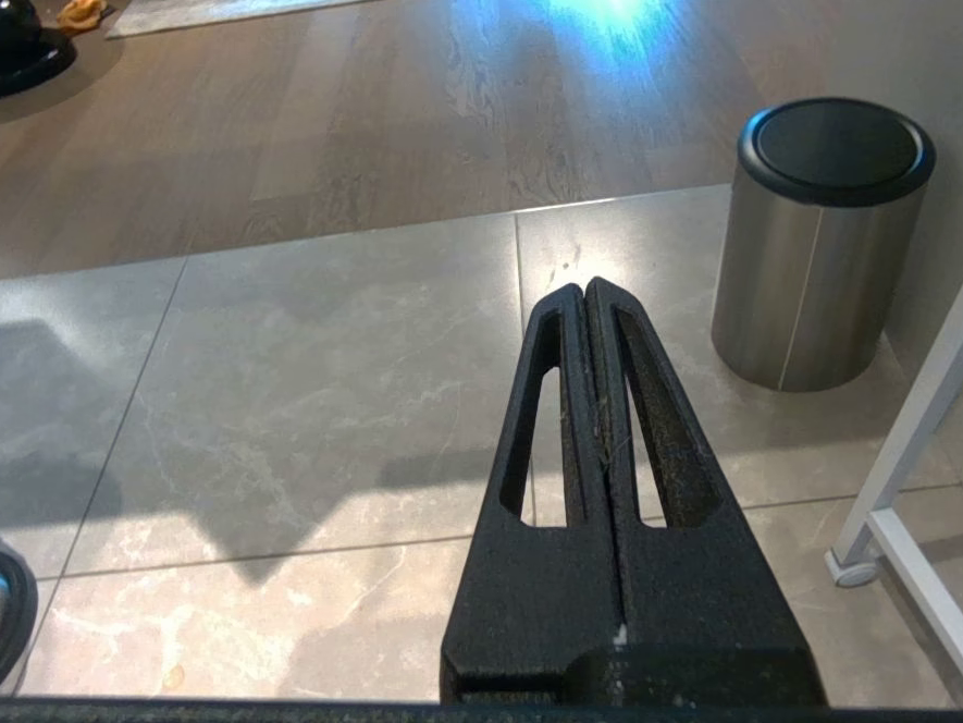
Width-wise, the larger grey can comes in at 0.20 metres.
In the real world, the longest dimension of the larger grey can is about 0.36 metres.
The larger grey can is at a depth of 0.74 metres.
